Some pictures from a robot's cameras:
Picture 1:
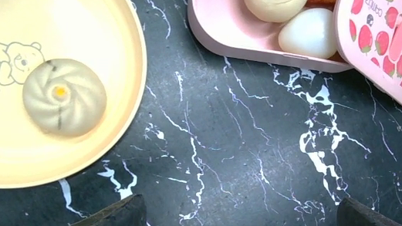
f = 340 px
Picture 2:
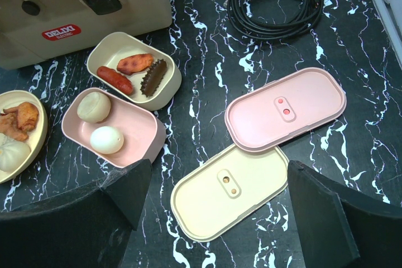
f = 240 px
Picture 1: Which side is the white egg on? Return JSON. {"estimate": "right"}
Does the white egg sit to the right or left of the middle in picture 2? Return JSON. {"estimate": "left"}
